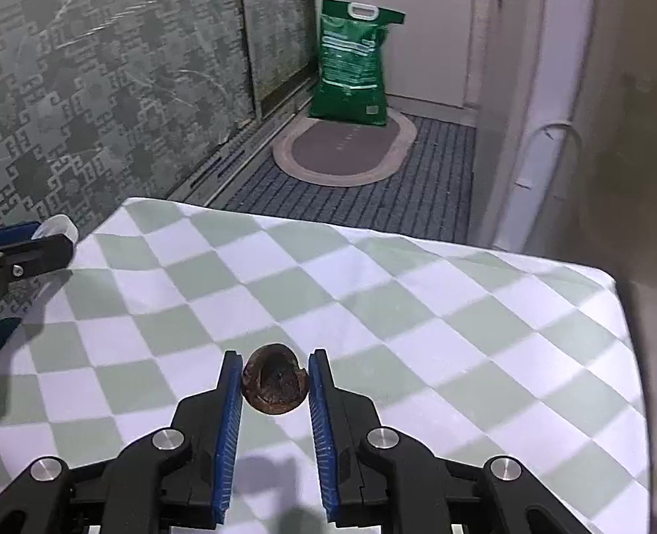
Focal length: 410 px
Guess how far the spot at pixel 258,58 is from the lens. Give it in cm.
103.5 centimeters
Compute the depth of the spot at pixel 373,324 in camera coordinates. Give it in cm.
18.7 centimeters
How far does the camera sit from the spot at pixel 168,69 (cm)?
67.9 centimeters
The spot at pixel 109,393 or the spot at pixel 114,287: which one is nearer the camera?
the spot at pixel 109,393
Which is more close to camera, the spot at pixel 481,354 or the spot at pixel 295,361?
the spot at pixel 295,361
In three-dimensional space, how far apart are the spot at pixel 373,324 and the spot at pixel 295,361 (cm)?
7.1 centimeters
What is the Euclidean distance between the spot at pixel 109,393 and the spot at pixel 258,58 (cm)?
109.7 centimeters
